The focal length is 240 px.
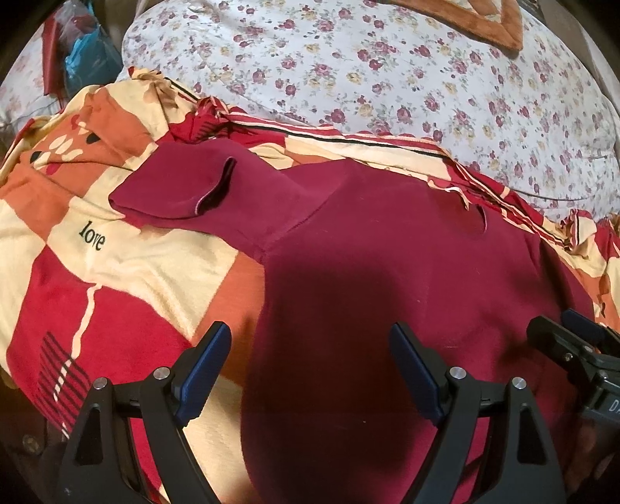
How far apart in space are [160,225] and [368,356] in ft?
0.671

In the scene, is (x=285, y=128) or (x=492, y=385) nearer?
(x=492, y=385)

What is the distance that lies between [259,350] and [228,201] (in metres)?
0.129

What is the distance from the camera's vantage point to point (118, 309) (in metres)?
0.134

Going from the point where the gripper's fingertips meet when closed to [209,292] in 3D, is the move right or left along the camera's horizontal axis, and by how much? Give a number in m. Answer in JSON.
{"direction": "left", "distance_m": 0.070}

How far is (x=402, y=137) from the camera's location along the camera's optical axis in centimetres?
33.3

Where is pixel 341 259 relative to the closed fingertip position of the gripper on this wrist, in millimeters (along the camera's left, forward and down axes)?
(-22, 32, -35)

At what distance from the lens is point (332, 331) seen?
0.133 meters

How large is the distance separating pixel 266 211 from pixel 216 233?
0.043m

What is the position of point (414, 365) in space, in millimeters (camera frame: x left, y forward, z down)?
(-41, 81, 41)

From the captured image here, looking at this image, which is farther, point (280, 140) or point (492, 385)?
point (280, 140)

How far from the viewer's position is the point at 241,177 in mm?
197

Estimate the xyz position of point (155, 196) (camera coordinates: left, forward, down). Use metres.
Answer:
(0.147, 0.187, -0.060)

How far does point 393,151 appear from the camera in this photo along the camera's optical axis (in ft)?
1.096

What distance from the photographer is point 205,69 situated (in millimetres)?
318

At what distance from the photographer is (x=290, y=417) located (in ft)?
0.339

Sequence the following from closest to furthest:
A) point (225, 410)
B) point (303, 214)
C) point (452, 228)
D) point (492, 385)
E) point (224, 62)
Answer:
point (492, 385)
point (225, 410)
point (303, 214)
point (452, 228)
point (224, 62)

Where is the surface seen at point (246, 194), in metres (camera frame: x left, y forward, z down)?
(0.055, 0.194, -0.057)

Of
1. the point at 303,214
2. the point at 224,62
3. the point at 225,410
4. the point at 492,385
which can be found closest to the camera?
the point at 492,385

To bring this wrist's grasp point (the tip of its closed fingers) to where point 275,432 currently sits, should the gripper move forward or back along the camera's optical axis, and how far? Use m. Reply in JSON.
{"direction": "back", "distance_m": 0.033}

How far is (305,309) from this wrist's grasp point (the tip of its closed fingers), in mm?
11

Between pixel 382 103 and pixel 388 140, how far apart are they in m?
0.066

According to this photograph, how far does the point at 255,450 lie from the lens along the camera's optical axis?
0.091 metres

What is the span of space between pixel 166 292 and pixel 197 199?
0.078 m

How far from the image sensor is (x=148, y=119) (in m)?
0.269

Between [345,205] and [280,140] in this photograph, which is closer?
[345,205]

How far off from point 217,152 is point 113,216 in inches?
5.92
